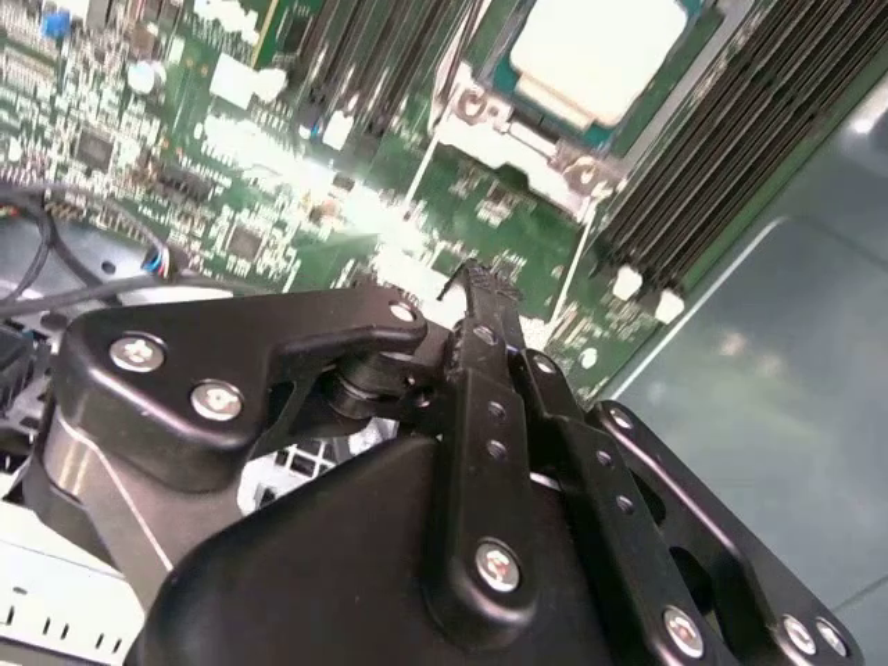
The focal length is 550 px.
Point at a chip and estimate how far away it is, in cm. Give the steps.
Position in the image: (93, 151)
Edges: (78, 144), (111, 155)
Apparent size = √((111 − 78)² + (155 − 144)²) = 35 px
True size ≈ 1.1 cm
Depth = focal length × true size ÷ apparent size = 550 × 1.1 ÷ 35 = 17.3 cm
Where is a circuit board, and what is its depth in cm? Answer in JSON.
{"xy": [131, 104], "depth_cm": 18.4}
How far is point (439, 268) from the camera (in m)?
0.216
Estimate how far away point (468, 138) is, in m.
0.182
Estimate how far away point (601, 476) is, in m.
0.090
